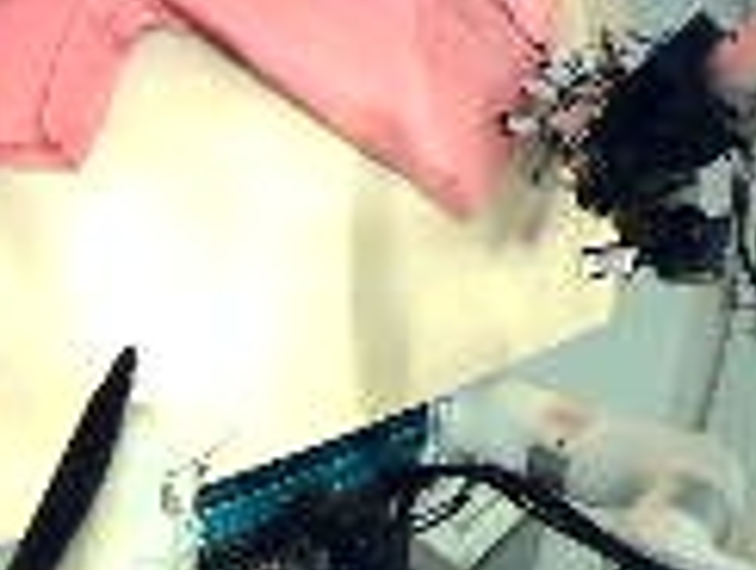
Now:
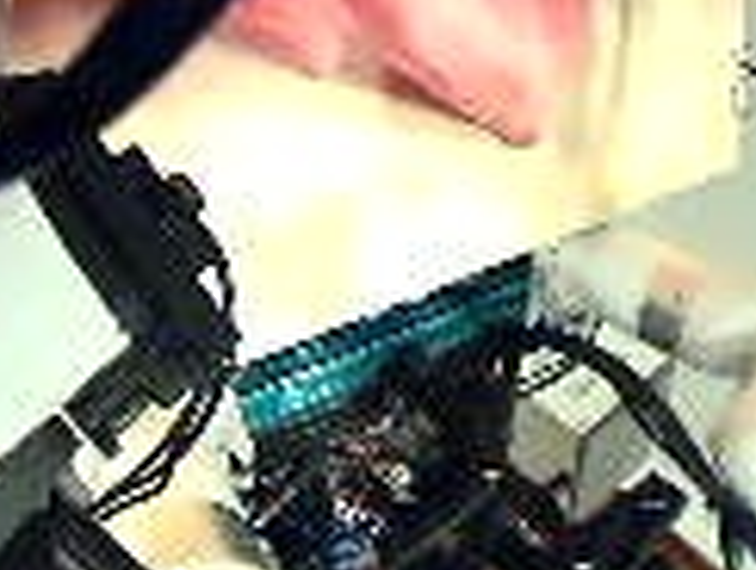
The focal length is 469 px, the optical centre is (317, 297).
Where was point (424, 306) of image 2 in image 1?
[330, 448]
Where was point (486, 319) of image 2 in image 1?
[383, 461]
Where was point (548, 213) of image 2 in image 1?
[446, 365]
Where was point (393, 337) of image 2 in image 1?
[299, 476]
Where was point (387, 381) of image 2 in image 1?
[291, 517]
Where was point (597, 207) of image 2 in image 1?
[488, 359]
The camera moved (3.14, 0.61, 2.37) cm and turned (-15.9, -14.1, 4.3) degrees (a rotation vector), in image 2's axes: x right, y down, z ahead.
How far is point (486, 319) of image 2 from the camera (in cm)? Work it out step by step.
Same point in image 1: (383, 461)
Lens distortion: small
Without the rotation = (383, 461) rotated by (15.9, 14.1, -4.3) degrees = (508, 321)
Parallax in x = 508 - 486 = 22 px
Pixels from centre = 508 - 317 = 191 px
Depth = (focal length × move right - pixels from centre × move ahead) / parallax = (469 × 3.14 - 191 × 2.37) / 22 = (1472.66 - 452.67) / 22 = 1019.99 / 22 = 46.4 cm
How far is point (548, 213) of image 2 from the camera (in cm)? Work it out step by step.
Same point in image 1: (446, 365)
Lens distortion: too large to triangulate
Depth by eye ≈ 37.7 cm
